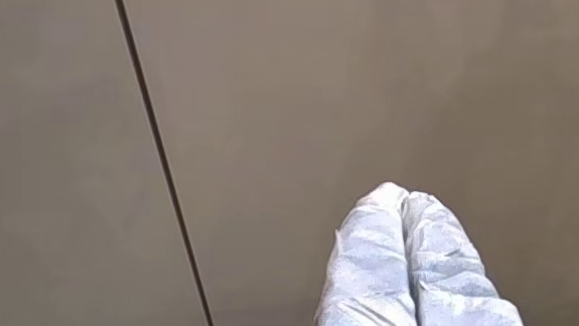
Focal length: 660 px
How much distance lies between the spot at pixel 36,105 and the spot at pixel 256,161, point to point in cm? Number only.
15.5

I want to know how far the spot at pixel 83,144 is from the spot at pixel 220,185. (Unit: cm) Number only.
10.4

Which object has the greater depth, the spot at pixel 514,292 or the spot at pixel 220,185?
spot at pixel 514,292

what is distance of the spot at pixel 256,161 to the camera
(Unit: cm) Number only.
50.7

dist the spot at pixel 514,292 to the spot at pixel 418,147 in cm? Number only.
25.9

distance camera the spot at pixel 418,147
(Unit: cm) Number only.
51.8

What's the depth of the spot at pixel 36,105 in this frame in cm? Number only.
44.9

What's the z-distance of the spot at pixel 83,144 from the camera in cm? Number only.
47.6

